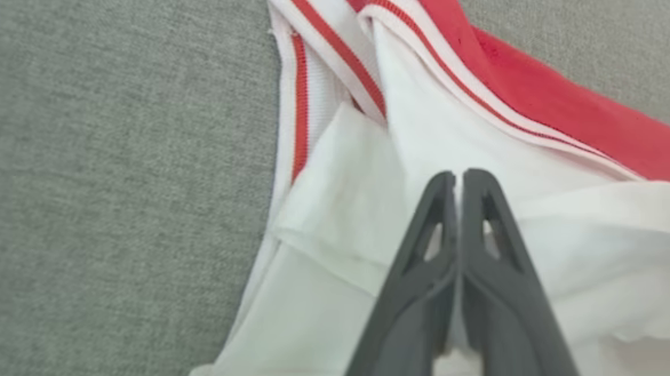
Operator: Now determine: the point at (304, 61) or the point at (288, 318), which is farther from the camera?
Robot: The point at (304, 61) sits farther back.
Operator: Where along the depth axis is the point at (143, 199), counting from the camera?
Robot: Roughly 15.2 cm.
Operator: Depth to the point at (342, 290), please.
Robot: The point at (342, 290) sits about 15.5 cm away.
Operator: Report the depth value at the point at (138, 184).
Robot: It's about 15.2 cm away.
